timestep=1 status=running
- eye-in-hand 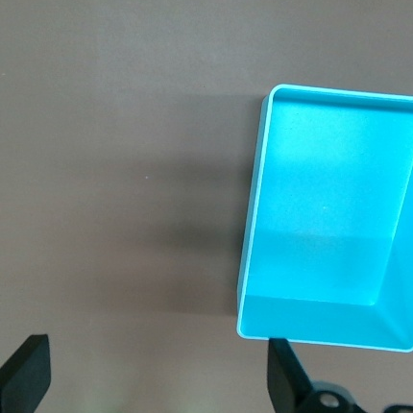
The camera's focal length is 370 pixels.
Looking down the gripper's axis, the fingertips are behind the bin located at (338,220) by thirty-eight centimetres.
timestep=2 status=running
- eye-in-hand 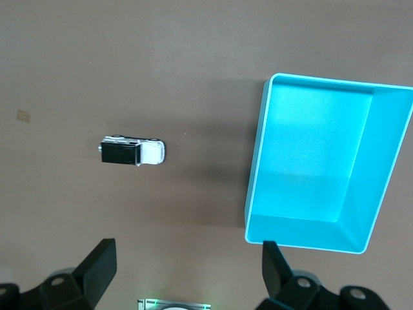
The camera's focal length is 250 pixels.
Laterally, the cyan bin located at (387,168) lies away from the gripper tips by thirty-three centimetres to the right.
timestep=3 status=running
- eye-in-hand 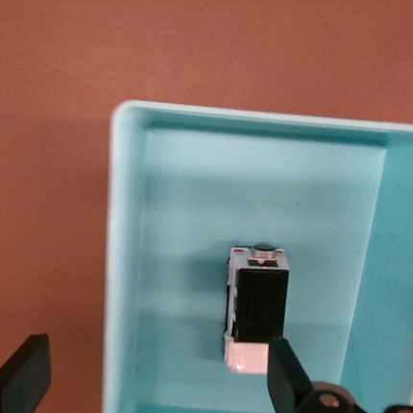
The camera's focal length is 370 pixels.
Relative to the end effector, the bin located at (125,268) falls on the left.
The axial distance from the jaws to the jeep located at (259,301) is fifteen centimetres.
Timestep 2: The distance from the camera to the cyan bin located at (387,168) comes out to forty-four centimetres.
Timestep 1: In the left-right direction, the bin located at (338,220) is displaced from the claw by twenty-four centimetres to the right.
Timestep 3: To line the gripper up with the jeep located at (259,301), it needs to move seven centimetres to the right.
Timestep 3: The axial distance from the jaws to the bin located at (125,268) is fourteen centimetres.
